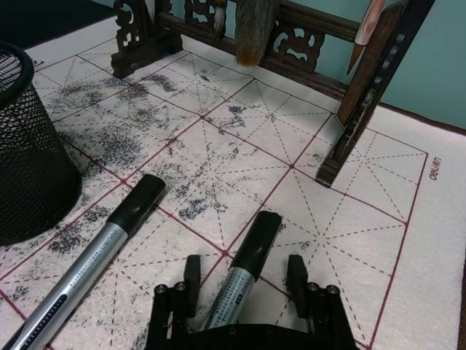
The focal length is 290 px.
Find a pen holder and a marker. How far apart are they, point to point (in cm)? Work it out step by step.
Pen holder: at (39, 176), depth ≈ 17.6 cm
Marker: at (41, 326), depth ≈ 14.7 cm
Offset across the image ≈ 8.0 cm
Depth offset = 17.6 − 14.7 = 2.9 cm
Distance = √(offset across the image² + depth offset²) = √(8.0² + 2.9²) = 8.5 cm
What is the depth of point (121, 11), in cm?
29.3
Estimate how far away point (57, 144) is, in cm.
19.0
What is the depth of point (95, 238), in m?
0.18
